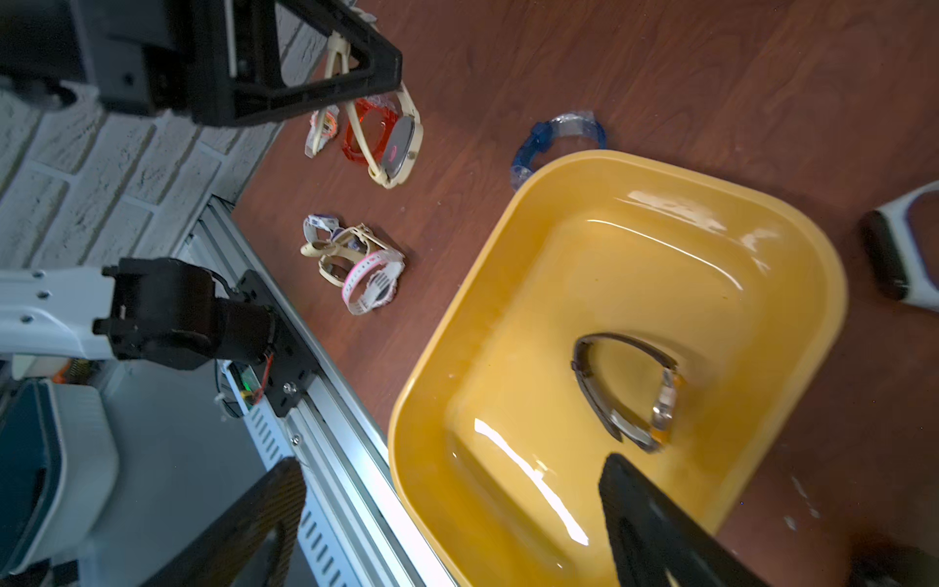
need to line the fingers up with the dark-strapped watch seen at <630, 392>, which way, left or right?
right

How far is the dark-strapped watch seen at <630, 392> in front of your fingers, counting only the gripper's forward direction, in millimeters?
102

